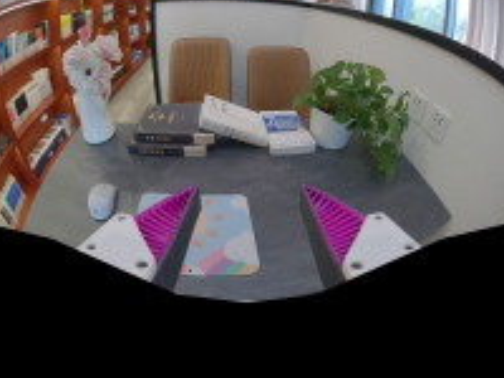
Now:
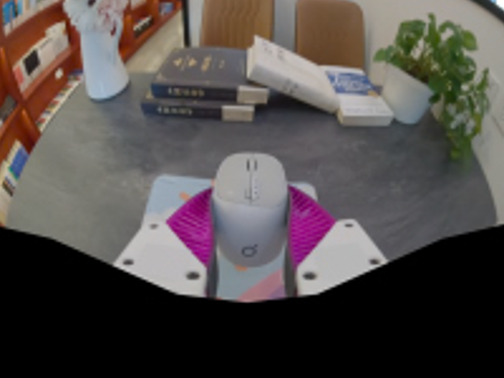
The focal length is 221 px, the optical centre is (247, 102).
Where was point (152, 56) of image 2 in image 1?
[126, 104]
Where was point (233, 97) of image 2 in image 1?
[190, 140]
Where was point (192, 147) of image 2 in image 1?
[165, 175]
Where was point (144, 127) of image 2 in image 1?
[131, 163]
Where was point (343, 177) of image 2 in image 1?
[269, 190]
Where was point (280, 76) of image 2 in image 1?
[222, 124]
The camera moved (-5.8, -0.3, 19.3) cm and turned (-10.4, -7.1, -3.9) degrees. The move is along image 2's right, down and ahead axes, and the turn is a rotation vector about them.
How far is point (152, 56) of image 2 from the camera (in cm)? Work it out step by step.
Match in image 1: (126, 104)
Lens distortion: too large to triangulate
Depth ≈ 247.0 cm
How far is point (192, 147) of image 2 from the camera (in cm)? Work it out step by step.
Match in image 1: (165, 175)
Lens distortion: too large to triangulate
Depth ≈ 37.8 cm
